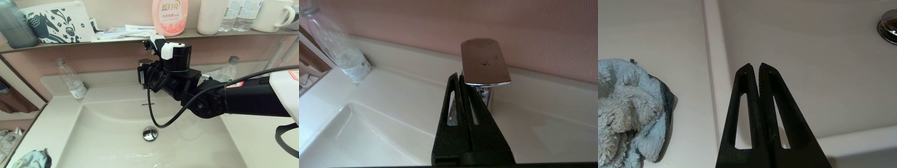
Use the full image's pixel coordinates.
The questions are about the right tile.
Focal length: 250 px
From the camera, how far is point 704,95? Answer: 11.2 inches or so.
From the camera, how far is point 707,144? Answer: 9.7 inches or so.
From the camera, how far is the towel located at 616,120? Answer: 8.0 inches or so.
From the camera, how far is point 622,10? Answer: 14.7 inches or so.
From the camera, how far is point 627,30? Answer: 13.7 inches or so.
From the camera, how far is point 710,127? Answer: 10.2 inches or so.
